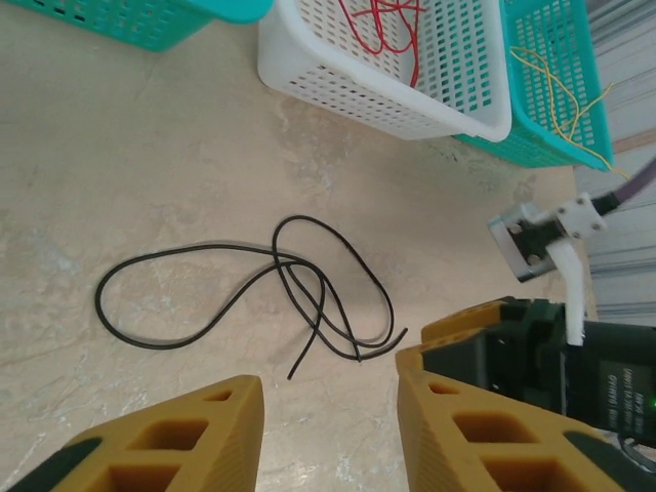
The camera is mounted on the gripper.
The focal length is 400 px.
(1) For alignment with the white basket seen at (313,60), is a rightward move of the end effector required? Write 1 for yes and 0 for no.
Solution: 0
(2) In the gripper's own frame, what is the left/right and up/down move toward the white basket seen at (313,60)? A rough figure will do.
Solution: 1 centimeter left / 6 centimeters up
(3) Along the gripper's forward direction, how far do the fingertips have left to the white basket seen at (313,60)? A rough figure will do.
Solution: Approx. 24 centimeters
